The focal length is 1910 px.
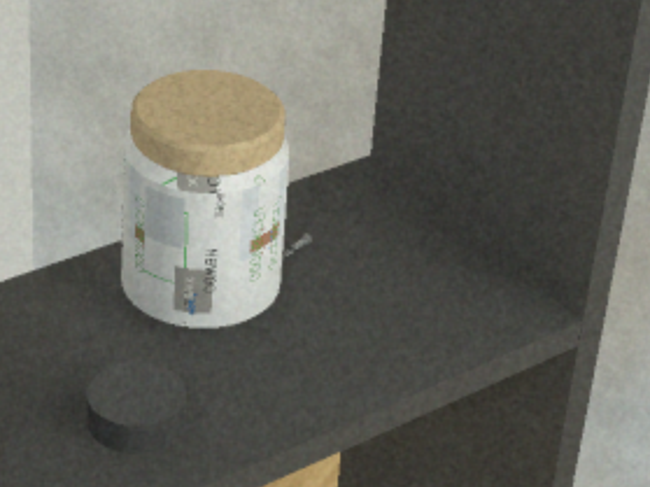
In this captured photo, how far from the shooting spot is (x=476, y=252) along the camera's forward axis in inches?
34.99

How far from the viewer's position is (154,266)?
0.808 metres

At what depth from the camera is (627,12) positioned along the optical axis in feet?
2.513

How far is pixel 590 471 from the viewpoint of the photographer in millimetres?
1268

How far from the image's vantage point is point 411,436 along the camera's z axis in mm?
1000

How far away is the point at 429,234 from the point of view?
0.898m

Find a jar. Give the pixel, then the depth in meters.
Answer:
(203, 199), 0.781 meters

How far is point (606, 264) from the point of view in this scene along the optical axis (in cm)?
84.0
